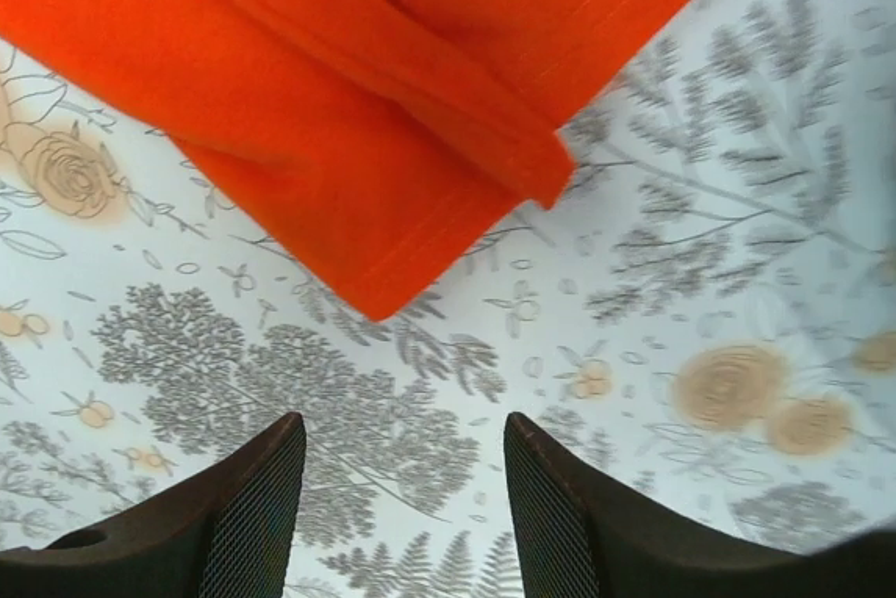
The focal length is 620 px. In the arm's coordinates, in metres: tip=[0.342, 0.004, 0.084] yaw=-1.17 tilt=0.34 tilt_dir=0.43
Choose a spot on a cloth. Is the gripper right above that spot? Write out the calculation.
Cloth: pixel (385, 105)
Spot straight below the gripper: (407, 310)
Error right in the picture ≈ -0.005 m
Error up in the picture ≈ 0.064 m
Picture right, in the arm's axes = (cos(yaw), sin(yaw)) = (cos(-1.17), sin(-1.17)) = (0.390, -0.921)
Picture up, in the arm's axes = (-sin(yaw), cos(yaw)) = (0.921, 0.390)
Move = error right * picture right + error up * picture up = -0.005 * (0.390, -0.921) + 0.064 * (0.921, 0.390) = (0.057, 0.030) m
New position = tip + move = (0.342, 0.004) + (0.057, 0.030) = (0.399, 0.034) m
Distance to move = sqrt(0.057^2 + 0.030^2) = 0.064 m
Lined up (within 0.02 m)? 0.064 >= 0.02, so no
